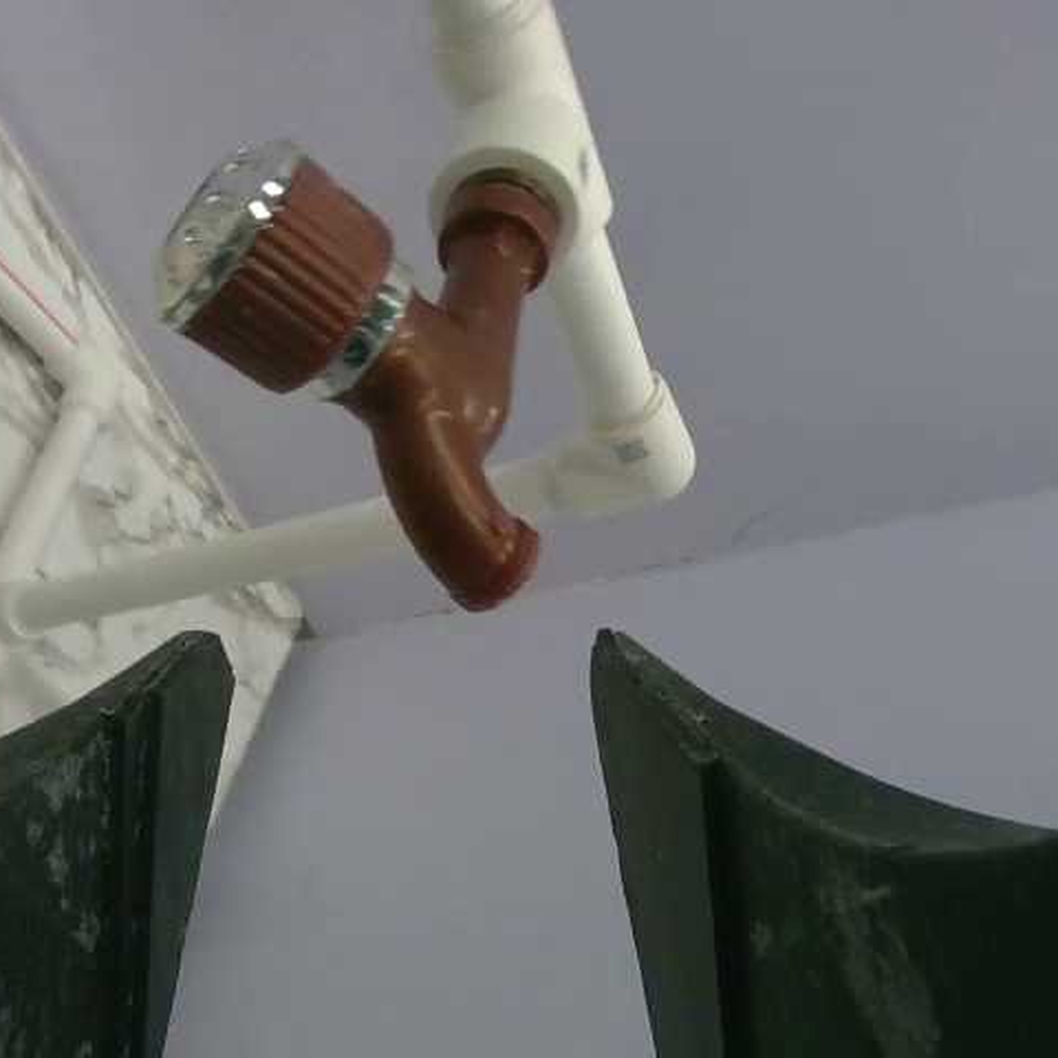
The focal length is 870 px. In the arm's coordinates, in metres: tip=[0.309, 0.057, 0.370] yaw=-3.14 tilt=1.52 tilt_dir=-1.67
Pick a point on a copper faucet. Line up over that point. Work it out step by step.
Copper faucet: at (283, 276)
Where the gripper would land: left of the image
Error right in the image ≈ -0.048 m, ignoring height (the point only appears right of the landing spot because of the viewpoint)
Error up in the image ≈ 0.044 m
Image right, in the arm's axes = (cos(yaw), sin(yaw)) = (cos(-3.14), sin(-3.14)) = (-1.000, -0.002)
Image up, in the arm's axes = (-sin(yaw), cos(yaw)) = (0.002, -1.000)
Move = error right · image right + error up · image up = -0.048 · (-1.000, -0.002) + 0.044 · (0.002, -1.000) = (0.048, -0.044) m
Target = tip + move = (0.309, 0.057) + (0.048, -0.044) = (0.357, 0.013) m
Length of the move = √(0.048² + (-0.044)²) = 0.065 m
Already lined up (within 0.02 m)? 0.065 ≥ 0.02, so no
